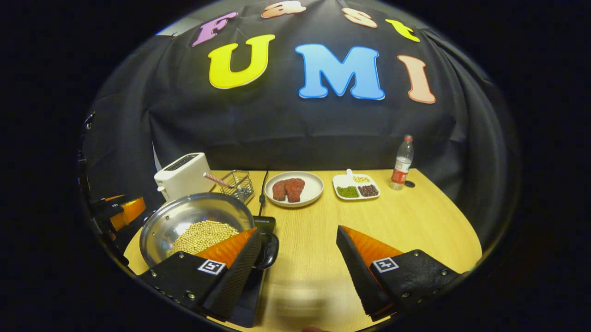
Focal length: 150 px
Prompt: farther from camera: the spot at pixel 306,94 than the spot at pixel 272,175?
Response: No

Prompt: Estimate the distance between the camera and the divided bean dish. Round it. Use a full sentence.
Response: The divided bean dish sits 50 cm from the camera.

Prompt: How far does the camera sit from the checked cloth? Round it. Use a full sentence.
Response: There isn't a checked cloth in this view.

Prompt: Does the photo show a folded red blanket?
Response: No

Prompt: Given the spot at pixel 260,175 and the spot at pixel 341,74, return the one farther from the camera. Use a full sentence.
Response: Comparing the spot at pixel 341,74 and the spot at pixel 260,175, the more distant object is the spot at pixel 260,175.

